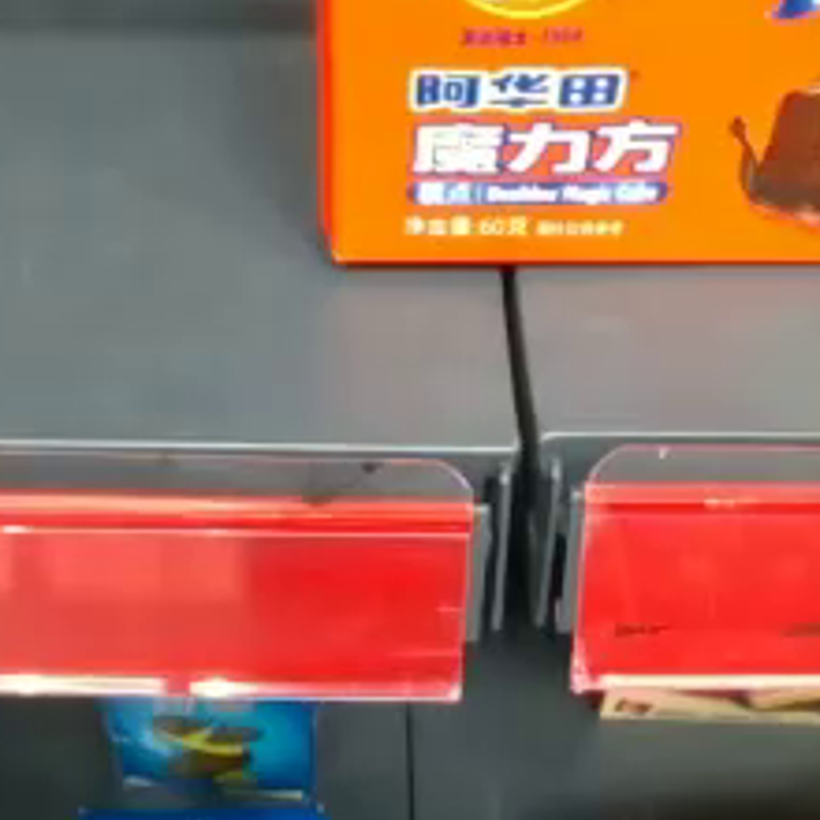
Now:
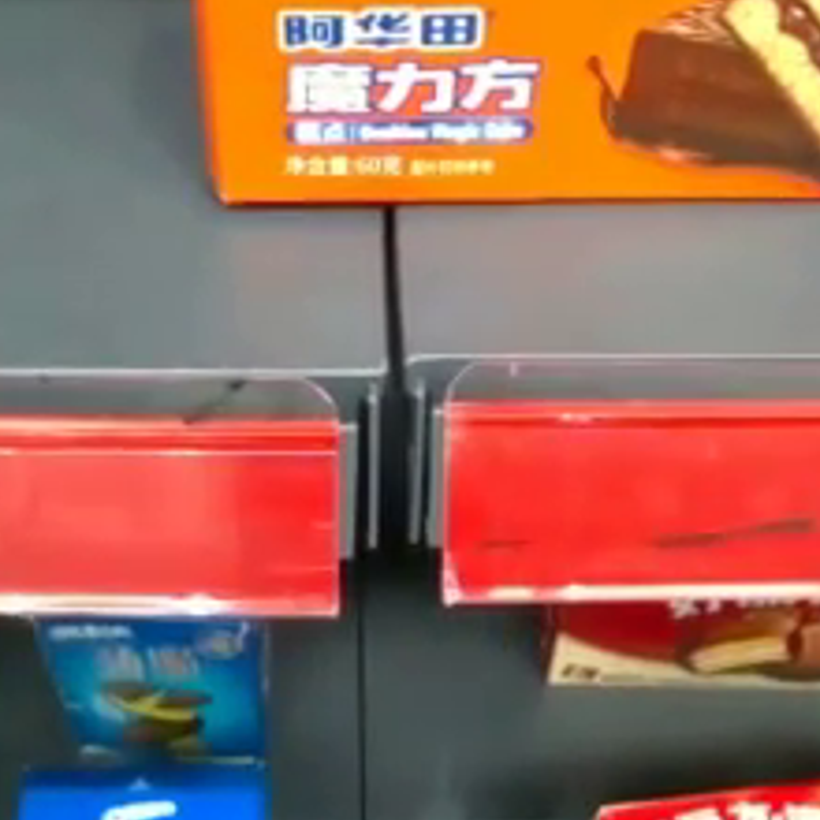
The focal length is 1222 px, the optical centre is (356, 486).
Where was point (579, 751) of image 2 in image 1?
[634, 790]
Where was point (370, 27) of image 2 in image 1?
[507, 88]
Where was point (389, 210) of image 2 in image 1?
[509, 272]
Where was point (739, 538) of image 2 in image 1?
out of view
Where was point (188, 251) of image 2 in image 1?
[301, 314]
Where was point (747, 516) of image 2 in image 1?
out of view
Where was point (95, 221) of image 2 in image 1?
[202, 281]
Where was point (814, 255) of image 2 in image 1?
out of view
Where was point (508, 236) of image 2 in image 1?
[636, 301]
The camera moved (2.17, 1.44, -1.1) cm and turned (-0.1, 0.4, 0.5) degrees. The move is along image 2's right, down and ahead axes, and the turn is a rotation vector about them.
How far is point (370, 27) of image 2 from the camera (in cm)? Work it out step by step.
In image 1: (507, 88)
Lens distortion: small
Corrected for the turn = (507, 88) rotated by (0.1, -0.4, -0.5) degrees = (495, 85)
Shift in x = 495 - 370 = 125 px
Pixels from centre = 495 - 356 = 139 px
Depth = (focal length × move right - pixels from centre × move ahead) / shift = (1222 × 2.17 - 139 × (-1.1)) / 125 = (2651.74 - (-152.9)) / 125 = 2804.64 / 125 = 22.4 cm
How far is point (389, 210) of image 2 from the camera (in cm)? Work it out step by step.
In image 1: (509, 272)
Lens distortion: small
Corrected for the turn = (509, 272) rotated by (0.1, -0.4, -0.5) degrees = (499, 269)
Shift in x = 499 - 389 = 110 px
Pixels from centre = 499 - 356 = 143 px
Depth = (focal length × move right - pixels from centre × move ahead) / shift = (1222 × 2.17 - 143 × (-1.1)) / 110 = (2651.74 - (-157.3)) / 110 = 2809.04 / 110 = 25.5 cm
